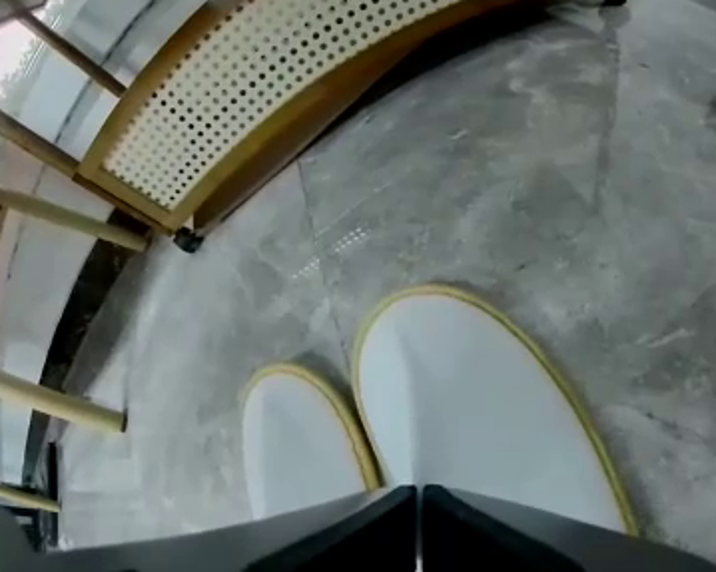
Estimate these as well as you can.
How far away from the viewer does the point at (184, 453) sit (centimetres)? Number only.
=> 27.6
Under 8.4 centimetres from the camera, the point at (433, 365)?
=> no
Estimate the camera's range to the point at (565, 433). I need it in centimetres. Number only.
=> 11.0
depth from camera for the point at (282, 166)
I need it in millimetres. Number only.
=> 390
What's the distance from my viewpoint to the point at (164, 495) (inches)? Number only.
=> 10.9
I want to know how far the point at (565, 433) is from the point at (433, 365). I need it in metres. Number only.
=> 0.078
